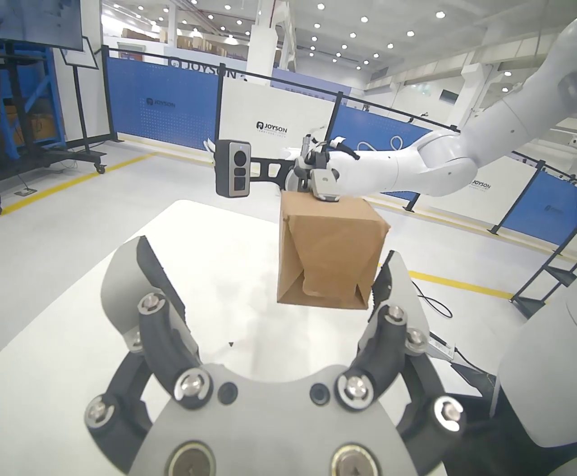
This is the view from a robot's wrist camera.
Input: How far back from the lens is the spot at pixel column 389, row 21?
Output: 151.7 inches
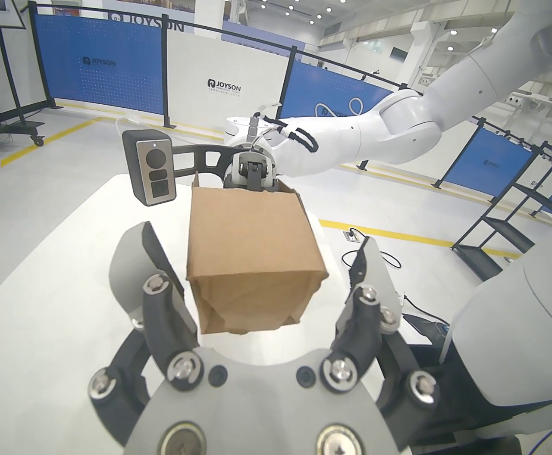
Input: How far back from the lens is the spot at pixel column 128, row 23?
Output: 79.1 inches
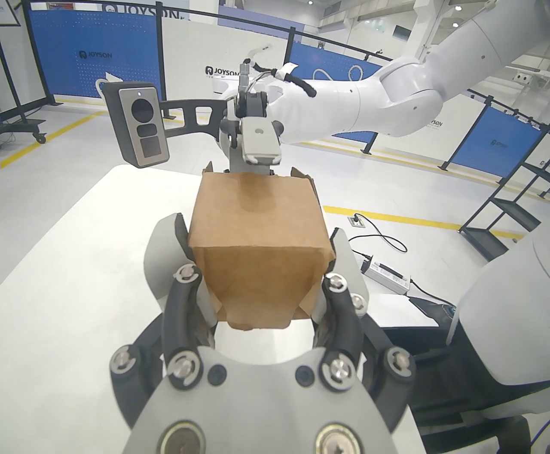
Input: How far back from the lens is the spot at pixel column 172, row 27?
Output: 80.9 inches
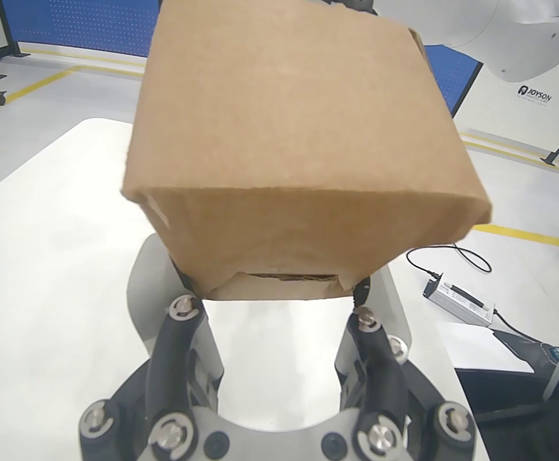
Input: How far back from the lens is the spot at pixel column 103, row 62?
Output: 105.7 inches
